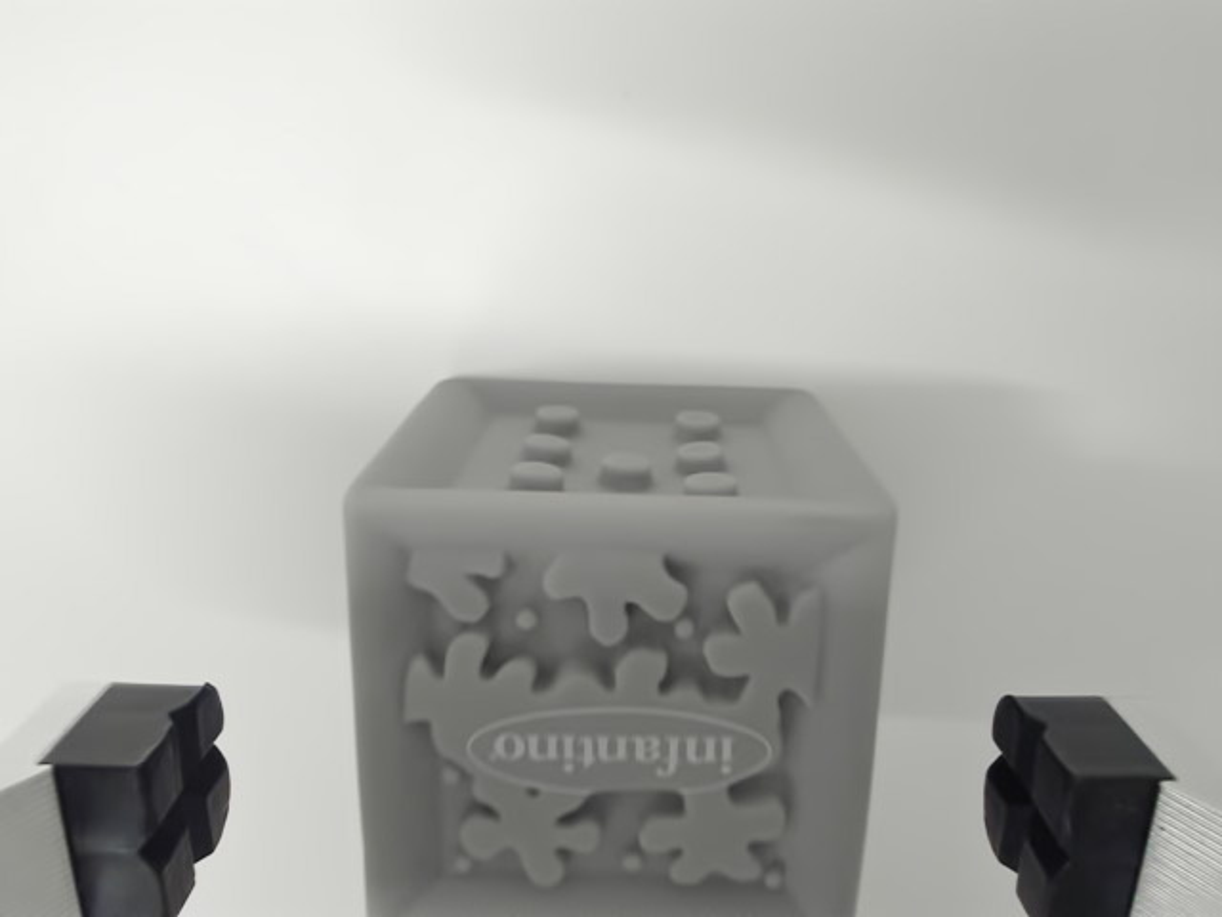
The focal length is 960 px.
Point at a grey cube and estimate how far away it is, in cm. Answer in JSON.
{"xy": [617, 587], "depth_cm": 9.8}
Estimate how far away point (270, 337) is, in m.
0.143
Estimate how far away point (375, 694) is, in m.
0.101
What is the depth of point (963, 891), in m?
0.170
